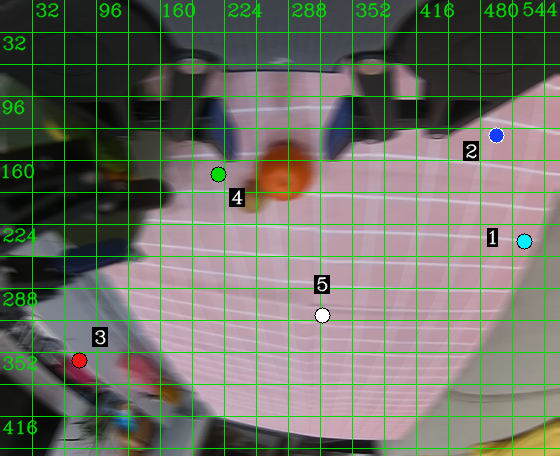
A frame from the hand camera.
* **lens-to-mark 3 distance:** 1.396 meters
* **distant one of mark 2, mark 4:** mark 4
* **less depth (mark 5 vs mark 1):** mark 1
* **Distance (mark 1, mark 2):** 0.128 meters
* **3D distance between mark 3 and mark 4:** 1.810 meters
